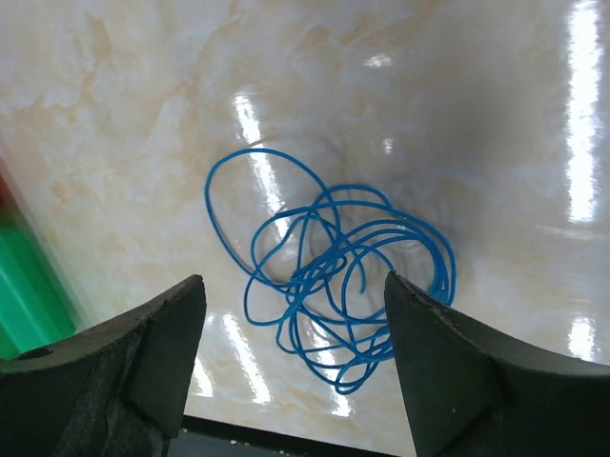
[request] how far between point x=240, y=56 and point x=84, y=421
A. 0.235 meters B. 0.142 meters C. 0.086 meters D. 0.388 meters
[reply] B
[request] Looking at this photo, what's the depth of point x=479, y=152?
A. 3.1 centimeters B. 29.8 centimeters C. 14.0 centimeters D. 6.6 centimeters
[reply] C
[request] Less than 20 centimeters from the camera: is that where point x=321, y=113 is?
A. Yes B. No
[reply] A
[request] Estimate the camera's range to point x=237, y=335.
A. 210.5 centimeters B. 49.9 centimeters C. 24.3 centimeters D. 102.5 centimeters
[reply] C
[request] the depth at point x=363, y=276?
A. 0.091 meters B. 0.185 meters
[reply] B
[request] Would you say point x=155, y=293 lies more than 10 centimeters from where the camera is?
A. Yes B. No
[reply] A
